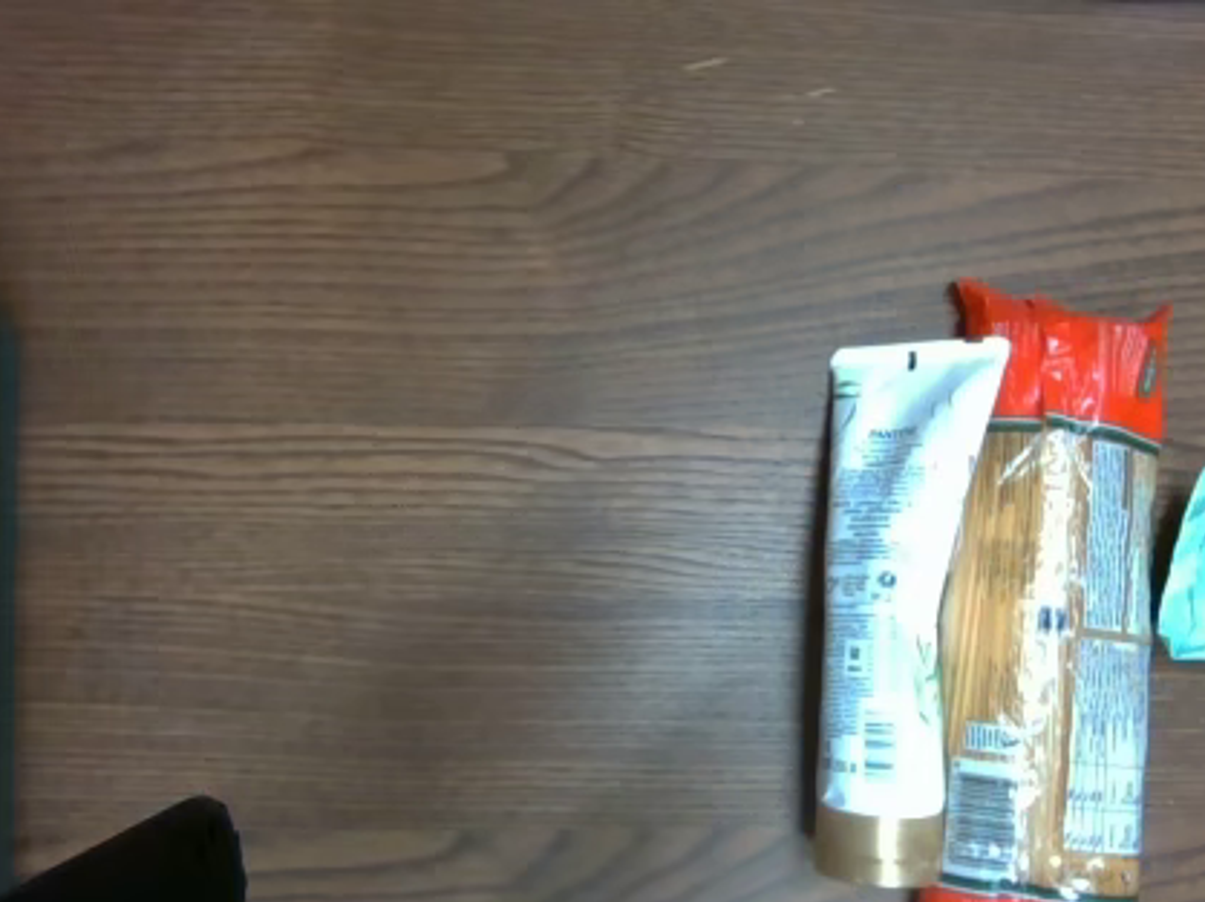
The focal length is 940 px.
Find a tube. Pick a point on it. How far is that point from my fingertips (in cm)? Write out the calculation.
Where the fingertips would meet: pixel (709, 852), depth ≈ 9.5 cm
Tube: pixel (915, 390), depth ≈ 37.3 cm
Forward = object depth - fingertip depth = 37.3 - 9.5 = 27.8 cm
Right of the fingertips ≈ 7.9 cm
Down from the fingertips ≈ -8.6 cm
Total distance = sqrt(forward^2 + right^2 + down^2) = sqrt(27.8^2 + 7.9^2 + (-8.6)^2) = 30.2 cm
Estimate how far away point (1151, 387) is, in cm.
37.9
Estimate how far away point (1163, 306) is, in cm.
39.9
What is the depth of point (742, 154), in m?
0.41
